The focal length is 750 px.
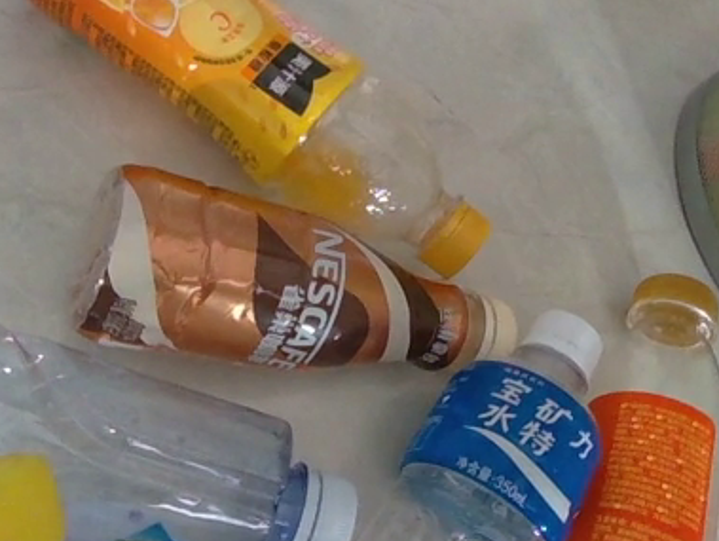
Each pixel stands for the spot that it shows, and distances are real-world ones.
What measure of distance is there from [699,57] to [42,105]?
390mm

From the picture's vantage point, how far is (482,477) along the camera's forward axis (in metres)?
0.245

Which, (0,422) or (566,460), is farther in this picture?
(566,460)

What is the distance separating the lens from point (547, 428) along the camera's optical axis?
25.4 cm

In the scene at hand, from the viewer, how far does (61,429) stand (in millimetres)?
212

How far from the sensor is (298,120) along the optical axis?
264 mm

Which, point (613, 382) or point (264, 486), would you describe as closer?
point (264, 486)

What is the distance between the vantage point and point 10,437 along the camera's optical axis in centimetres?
20.8

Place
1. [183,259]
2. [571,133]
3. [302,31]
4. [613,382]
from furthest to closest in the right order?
[571,133], [613,382], [302,31], [183,259]

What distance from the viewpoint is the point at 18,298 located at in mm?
267

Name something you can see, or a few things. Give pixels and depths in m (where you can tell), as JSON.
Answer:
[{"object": "orange juice bottle", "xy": [181, 19], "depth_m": 0.261}, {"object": "blue-labelled water bottle", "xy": [484, 460]}, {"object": "crumpled transparent bottle", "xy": [76, 447]}, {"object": "orange-labelled bottle", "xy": [649, 485], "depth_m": 0.272}]

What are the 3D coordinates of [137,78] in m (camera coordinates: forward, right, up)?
(0.308, -0.090, 0.079)

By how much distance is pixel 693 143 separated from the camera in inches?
15.97

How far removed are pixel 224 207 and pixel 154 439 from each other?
72 millimetres

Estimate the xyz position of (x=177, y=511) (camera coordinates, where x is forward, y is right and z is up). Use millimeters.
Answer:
(222, -51, -68)

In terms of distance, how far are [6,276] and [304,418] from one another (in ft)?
0.382

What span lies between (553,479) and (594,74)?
257 millimetres

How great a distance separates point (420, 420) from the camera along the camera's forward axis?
1.010ft
